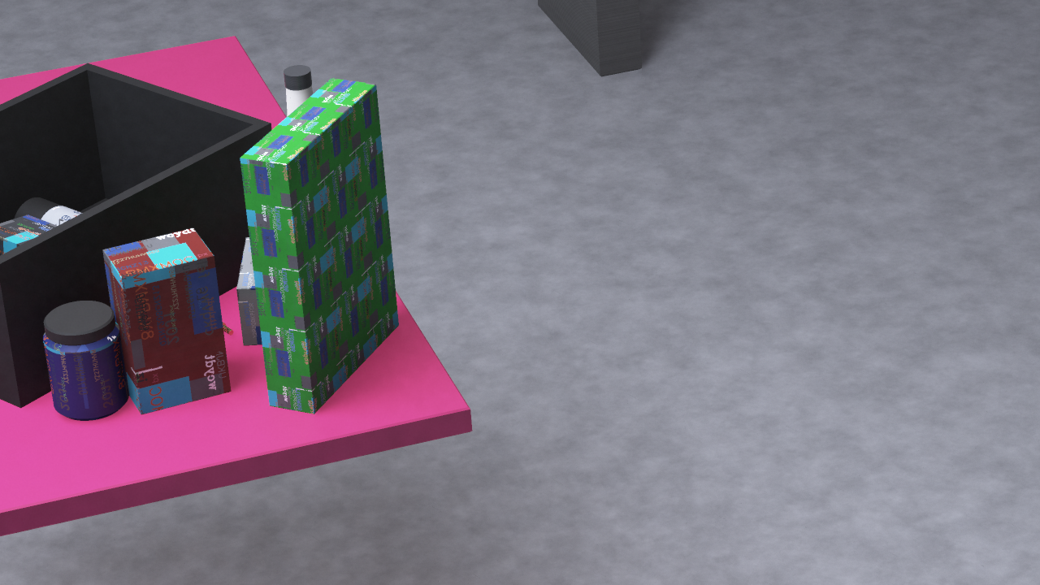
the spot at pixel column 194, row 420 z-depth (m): 3.11
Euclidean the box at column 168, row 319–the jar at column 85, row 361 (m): 0.09
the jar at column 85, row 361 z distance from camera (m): 3.09
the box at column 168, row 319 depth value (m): 3.09
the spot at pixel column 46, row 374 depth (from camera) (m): 3.17
